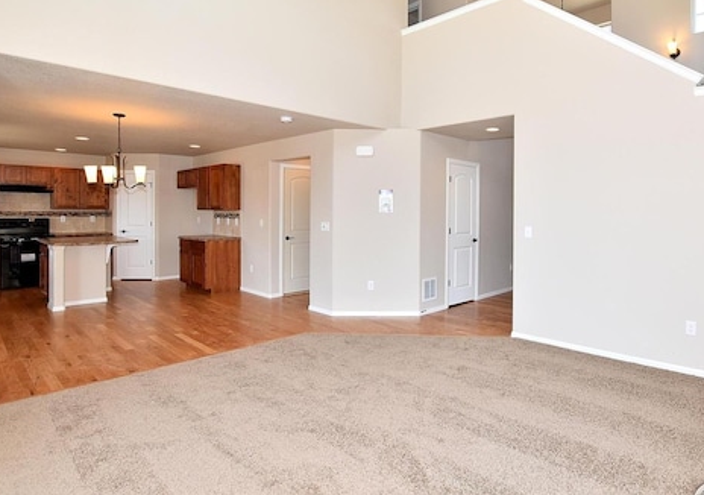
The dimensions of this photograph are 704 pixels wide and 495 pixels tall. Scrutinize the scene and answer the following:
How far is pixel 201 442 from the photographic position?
266 centimetres

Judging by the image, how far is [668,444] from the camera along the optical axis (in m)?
2.43

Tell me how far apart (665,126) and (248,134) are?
502 centimetres

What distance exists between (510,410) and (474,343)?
1.57 m

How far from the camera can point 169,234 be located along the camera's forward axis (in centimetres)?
887

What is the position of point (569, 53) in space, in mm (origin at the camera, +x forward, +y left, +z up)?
(4060, -2140, 1900)

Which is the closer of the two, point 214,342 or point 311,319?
point 214,342

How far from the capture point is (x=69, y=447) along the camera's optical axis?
8.75ft

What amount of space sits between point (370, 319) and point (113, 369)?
2.81 m

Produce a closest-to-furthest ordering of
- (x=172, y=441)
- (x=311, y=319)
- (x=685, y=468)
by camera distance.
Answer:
(x=685, y=468) < (x=172, y=441) < (x=311, y=319)

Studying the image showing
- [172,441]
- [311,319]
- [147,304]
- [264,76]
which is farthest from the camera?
[147,304]

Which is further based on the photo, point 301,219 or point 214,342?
point 301,219

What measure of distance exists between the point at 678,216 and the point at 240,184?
6.26 m

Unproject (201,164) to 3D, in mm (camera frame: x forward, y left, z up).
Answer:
(8839, 2904, 1628)

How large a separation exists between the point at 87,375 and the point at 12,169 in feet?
19.7

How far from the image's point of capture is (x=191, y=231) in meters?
9.12

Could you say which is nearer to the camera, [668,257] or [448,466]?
[448,466]

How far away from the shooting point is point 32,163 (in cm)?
846

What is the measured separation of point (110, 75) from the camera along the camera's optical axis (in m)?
3.63

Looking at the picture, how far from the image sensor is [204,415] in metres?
3.02

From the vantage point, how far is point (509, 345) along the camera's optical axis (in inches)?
172

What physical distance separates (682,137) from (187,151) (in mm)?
7531

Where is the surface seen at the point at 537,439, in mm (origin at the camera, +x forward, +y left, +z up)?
(2537, -1102, -1130)
